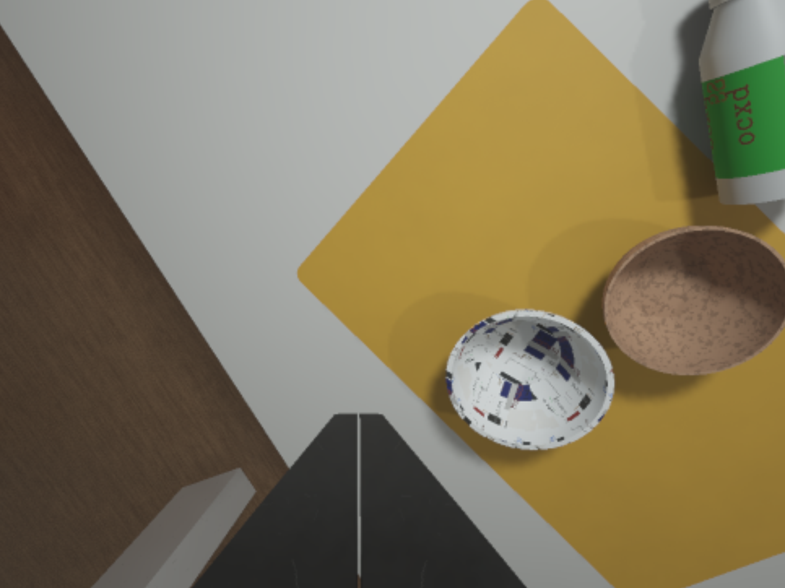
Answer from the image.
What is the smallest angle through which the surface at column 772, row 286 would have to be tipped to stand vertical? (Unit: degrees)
14°
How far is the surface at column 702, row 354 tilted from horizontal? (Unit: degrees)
72°
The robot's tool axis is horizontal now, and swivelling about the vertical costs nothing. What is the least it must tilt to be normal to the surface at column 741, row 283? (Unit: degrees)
37°
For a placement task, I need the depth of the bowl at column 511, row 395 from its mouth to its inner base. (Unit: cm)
5 centimetres
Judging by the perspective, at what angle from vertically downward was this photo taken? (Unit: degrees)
22°
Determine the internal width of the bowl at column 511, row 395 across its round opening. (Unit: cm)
10 centimetres
